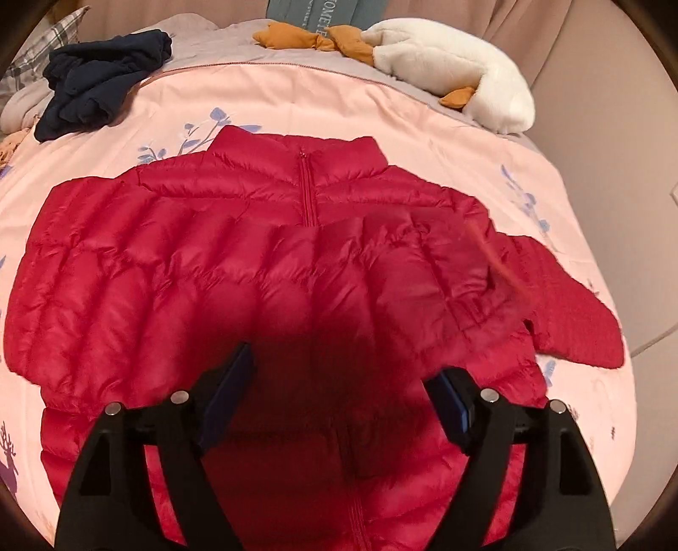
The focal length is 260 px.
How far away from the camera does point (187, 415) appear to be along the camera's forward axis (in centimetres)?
6.2

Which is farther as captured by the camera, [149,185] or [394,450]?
[149,185]

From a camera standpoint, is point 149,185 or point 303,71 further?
point 303,71

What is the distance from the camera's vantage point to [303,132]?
0.326 metres

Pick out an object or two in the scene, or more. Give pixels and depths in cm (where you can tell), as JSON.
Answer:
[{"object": "white plush goose", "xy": [458, 72], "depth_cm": 42.8}, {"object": "crumpled dark navy garment", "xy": [98, 81]}, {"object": "pink bed cover", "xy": [424, 110], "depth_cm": 41.4}]

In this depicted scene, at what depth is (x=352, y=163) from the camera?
24.6 centimetres

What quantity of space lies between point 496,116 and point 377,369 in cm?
65.3

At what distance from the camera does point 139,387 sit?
3.98 inches

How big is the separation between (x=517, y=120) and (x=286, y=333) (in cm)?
73.9

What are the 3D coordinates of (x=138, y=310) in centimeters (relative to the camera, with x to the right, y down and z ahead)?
(-11.7, 2.0, 12.1)

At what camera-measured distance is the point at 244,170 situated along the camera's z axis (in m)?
0.205

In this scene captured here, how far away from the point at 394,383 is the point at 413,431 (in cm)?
3.0

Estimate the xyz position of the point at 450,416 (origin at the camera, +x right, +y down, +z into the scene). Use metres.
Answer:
(0.039, 0.047, 0.075)

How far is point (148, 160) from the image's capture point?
0.235m

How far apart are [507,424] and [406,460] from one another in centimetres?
7.7

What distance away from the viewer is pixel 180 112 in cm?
30.3

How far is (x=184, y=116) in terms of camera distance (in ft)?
0.978
